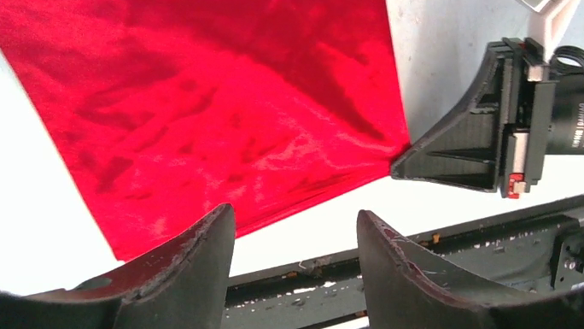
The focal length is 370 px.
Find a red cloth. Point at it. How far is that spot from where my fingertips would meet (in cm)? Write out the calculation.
Where the fingertips would meet: pixel (293, 219), depth ~ 14.9 cm
Red cloth: pixel (206, 74), depth ~ 24.9 cm
Forward = object depth - fingertip depth = 24.9 - 14.9 = 10.0 cm
Right of the fingertips ~ -6.0 cm
Down from the fingertips ~ -8.6 cm
Total distance = sqrt(forward**2 + right**2 + down**2) = sqrt(10.0**2 + (-6.0)**2 + (-8.6)**2) = 14.5 cm
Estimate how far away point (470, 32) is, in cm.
30.7
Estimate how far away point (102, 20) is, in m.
0.222
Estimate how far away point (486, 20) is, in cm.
30.9
